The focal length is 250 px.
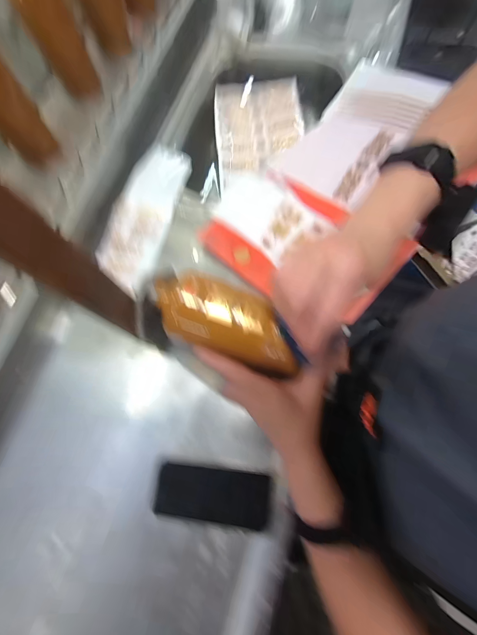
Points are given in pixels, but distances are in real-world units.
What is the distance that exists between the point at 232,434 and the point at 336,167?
1.775 feet

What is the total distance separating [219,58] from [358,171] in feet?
1.44

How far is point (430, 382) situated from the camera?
200 mm

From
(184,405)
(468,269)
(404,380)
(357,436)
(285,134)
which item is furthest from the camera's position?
(468,269)

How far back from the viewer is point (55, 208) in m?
0.46

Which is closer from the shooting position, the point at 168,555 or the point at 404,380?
the point at 404,380

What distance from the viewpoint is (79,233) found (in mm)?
467

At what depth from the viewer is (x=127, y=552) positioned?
0.29 meters

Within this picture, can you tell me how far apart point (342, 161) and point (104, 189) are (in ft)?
1.53

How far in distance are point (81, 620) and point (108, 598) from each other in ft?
0.21

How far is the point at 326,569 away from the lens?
0.742ft

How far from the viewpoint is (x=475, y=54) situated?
4.621 ft

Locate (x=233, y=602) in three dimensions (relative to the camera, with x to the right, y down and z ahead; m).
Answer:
(-0.007, 0.340, 0.266)

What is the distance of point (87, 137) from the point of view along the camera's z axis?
554 mm

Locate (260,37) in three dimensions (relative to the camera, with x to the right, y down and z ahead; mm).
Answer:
(43, -597, 612)

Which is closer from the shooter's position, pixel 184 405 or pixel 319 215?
pixel 184 405

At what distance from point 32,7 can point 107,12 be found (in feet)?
0.55

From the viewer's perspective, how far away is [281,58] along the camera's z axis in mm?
615

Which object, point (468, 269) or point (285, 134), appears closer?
point (285, 134)

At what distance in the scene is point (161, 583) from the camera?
0.27 metres

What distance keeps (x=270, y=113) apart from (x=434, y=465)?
2.317 feet

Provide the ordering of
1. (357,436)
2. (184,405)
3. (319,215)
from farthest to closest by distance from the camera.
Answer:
(319,215) > (184,405) > (357,436)

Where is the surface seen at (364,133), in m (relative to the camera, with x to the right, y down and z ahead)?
(0.229, -0.331, 0.511)
